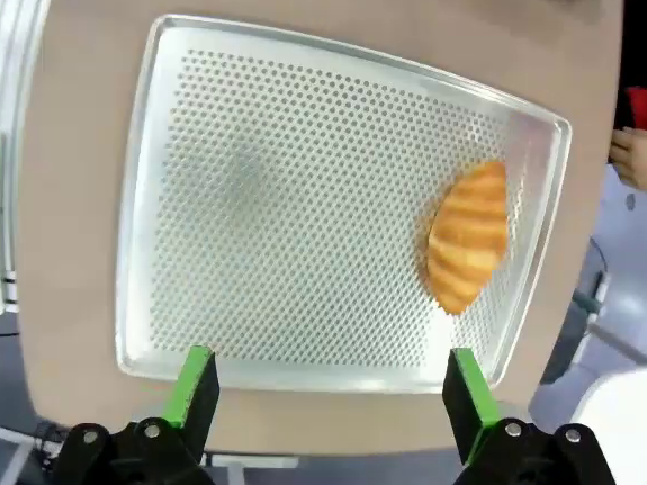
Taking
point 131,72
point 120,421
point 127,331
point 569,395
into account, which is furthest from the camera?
point 569,395

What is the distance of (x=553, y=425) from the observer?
180.7cm

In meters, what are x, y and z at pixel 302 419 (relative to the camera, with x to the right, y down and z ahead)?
(-0.023, 0.183, 0.396)

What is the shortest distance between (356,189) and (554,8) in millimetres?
298

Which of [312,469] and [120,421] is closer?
[120,421]

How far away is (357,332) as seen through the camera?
0.379m

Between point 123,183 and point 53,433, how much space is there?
1537 mm

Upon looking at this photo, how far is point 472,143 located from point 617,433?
0.642 metres

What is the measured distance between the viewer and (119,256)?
1.013ft

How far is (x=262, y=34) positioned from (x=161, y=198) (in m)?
0.155

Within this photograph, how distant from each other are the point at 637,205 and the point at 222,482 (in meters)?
2.279

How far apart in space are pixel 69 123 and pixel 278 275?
223mm

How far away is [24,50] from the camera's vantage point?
1.174ft

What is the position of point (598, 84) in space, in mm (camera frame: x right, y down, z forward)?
(312, -180, 366)

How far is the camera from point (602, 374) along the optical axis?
1778 mm

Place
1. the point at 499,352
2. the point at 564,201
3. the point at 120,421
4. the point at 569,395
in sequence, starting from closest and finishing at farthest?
the point at 120,421
the point at 564,201
the point at 499,352
the point at 569,395

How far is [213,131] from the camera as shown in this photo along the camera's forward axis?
308 mm

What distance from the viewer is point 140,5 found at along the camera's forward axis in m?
0.269

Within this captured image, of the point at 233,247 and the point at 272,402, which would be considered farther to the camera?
the point at 272,402

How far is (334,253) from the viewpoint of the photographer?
1.162ft

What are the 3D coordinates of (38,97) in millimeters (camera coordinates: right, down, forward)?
(-241, -122, 269)

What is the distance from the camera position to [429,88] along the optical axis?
1.091 feet

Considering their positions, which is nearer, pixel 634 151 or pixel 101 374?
pixel 101 374
